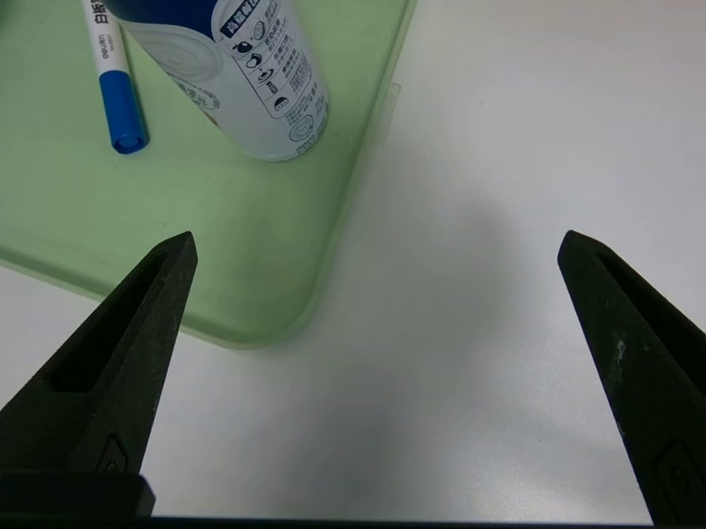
Operator: Is it the blue cap at <109, 80> or the blue-capped white bottle at <234, 67> that's farther from the camera?
Robot: My answer is the blue cap.
Operator: Report the depth value at point <15, 263>. Report lengths in centimetres.
Robot: The camera is 23.7 centimeters from point <15, 263>.
Operator: How far is the blue-capped white bottle at <234, 67> away from the blue cap at <109, 80>? Report lengths in centimetres.
Robot: It's about 12.1 centimeters.
Operator: I want to know how far point <629, 112> is from the camera. Report lengths in centimetres.
Robot: The camera is 20.7 centimeters from point <629, 112>.
Operator: From where this photo was taken, how far away is point <160, 436>? Report lengths in centimetres.
Robot: 21.2 centimeters or so.
Operator: Is point <401, 430> less than 30 centimeters from the camera? Reply YES or NO.
Robot: YES
Operator: Distance of point <700, 287> from the lens? Report lengths in centimetres.
Robot: I'd estimate 19.1 centimeters.
